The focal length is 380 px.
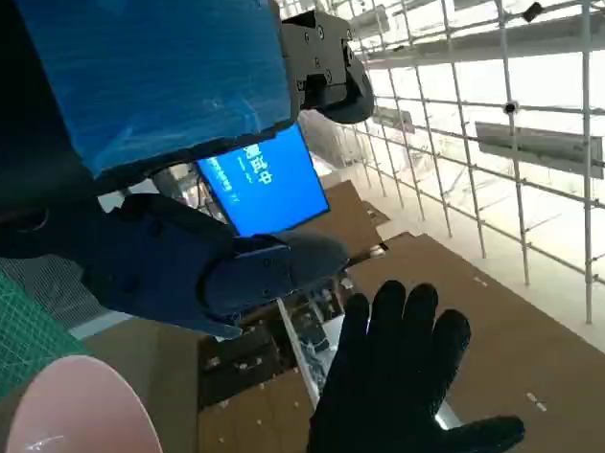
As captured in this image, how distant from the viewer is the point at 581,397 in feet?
6.568

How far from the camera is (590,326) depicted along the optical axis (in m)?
2.804

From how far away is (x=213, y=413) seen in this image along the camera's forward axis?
262.0cm

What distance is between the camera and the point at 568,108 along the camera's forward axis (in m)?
2.757

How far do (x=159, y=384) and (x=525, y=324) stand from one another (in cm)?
241.6

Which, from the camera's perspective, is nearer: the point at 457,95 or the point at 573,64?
the point at 573,64

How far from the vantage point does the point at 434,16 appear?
3.579 meters

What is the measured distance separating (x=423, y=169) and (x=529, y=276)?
6.306ft

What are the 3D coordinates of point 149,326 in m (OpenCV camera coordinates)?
(-1.045, 0.680, 2.535)

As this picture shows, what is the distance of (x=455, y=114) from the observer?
12.894 ft

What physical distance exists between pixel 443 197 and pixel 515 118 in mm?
1457

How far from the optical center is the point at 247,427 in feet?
8.044

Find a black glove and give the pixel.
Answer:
(407,381)

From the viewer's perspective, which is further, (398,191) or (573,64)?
(398,191)

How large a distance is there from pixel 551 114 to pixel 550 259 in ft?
4.502

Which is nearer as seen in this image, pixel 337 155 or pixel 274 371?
pixel 274 371

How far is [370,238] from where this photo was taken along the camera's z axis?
14.484ft

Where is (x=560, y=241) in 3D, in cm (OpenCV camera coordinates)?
(228.6, 13.7, 331.6)
